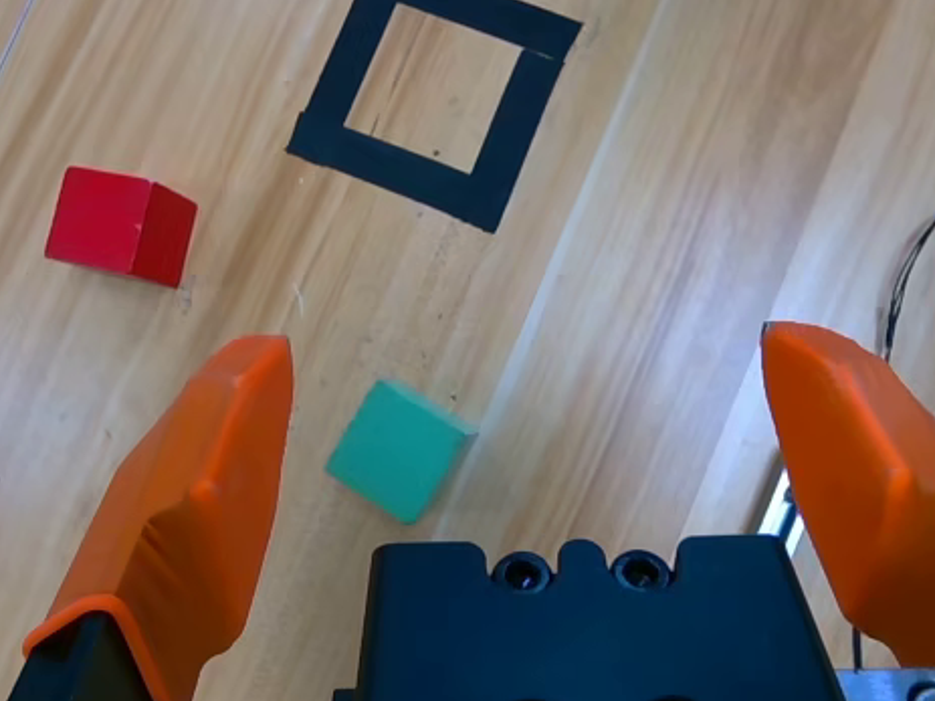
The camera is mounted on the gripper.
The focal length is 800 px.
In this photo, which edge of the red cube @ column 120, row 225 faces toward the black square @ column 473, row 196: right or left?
Right.
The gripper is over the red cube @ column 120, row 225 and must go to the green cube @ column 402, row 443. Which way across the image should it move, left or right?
Right.
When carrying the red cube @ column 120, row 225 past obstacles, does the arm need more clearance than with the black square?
No.
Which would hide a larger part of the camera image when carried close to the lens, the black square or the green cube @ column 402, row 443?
The black square.
